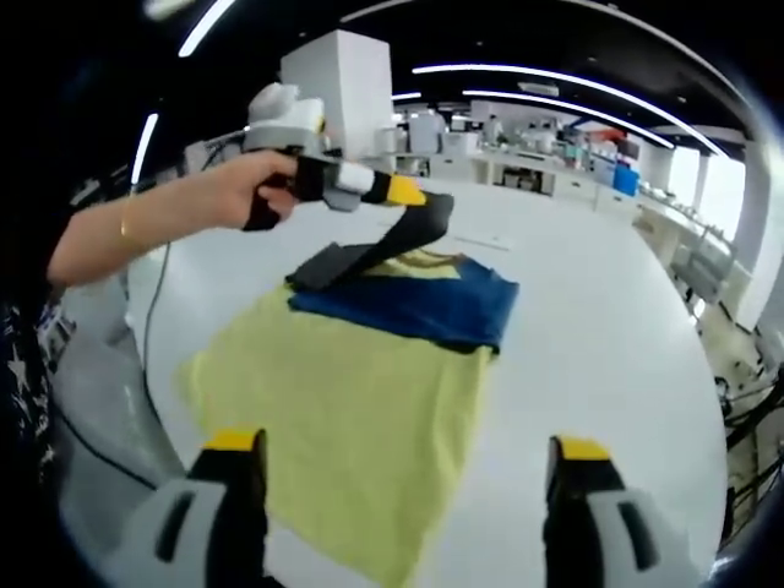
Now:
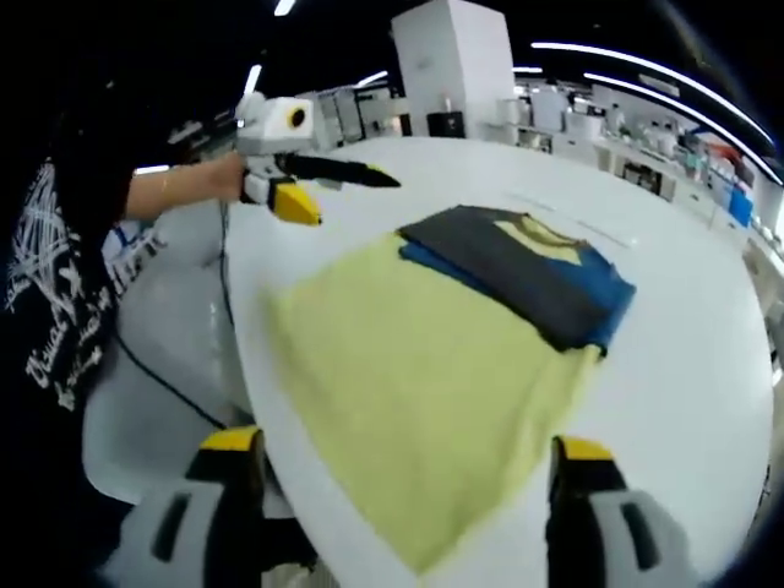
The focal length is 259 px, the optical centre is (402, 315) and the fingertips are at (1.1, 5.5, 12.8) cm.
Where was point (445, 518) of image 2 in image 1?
[395, 533]
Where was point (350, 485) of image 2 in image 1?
[299, 525]
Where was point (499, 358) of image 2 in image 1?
[397, 380]
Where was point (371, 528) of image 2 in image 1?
[333, 560]
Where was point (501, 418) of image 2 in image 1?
[413, 433]
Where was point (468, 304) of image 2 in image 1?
[361, 339]
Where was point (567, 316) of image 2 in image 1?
[454, 327]
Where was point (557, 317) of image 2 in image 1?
[445, 330]
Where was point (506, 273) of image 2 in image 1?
[389, 303]
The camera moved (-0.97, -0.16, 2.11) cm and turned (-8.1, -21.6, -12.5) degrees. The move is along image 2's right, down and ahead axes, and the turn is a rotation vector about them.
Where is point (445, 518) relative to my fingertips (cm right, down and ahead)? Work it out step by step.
Same point in image 1: (395, 533)
Lens distortion: too large to triangulate
Depth by eye ≈ 13.6 cm
Right of the camera ≈ 2.9 cm
Down from the camera ≈ 14.0 cm
From the fingertips = (right, down, depth) - fingertips = (2.9, 14.0, 13.6) - (1.1, 5.5, 12.8) = (1.8, 8.5, 0.8) cm
Between the fingers? no
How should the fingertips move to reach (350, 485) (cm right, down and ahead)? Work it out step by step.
Same point in image 1: (299, 525)
Lens distortion: too large to triangulate
Depth by eye ≈ 16.3 cm
Right of the camera ≈ -3.9 cm
Down from the camera ≈ 13.0 cm
From the fingertips = (right, down, depth) - fingertips = (-3.9, 13.0, 16.3) - (1.1, 5.5, 12.8) = (-5.0, 7.5, 3.5) cm
Between the fingers? no
